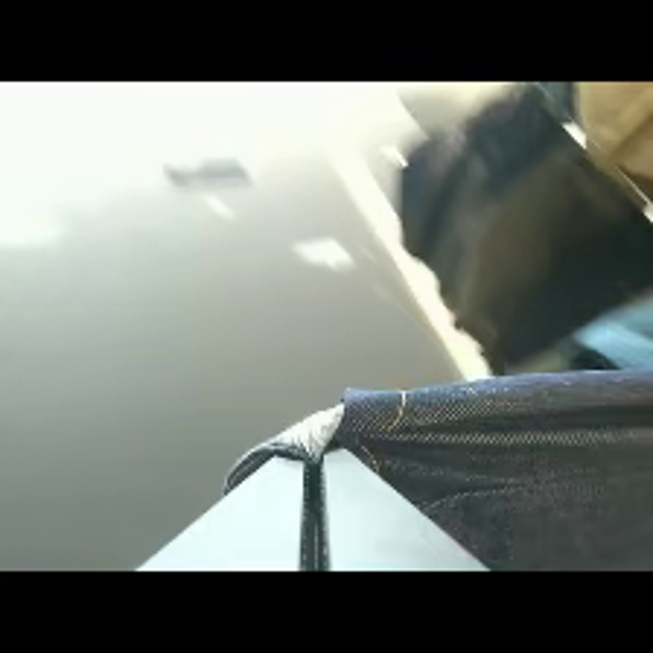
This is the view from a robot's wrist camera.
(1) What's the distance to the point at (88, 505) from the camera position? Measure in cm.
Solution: 60.8 cm
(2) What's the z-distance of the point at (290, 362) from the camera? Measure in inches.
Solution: 29.3 in
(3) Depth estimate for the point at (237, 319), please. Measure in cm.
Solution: 76.6 cm
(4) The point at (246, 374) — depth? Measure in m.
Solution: 0.725 m
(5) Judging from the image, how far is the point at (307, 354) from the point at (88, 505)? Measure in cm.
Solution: 27.4 cm
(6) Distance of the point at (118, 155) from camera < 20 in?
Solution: no
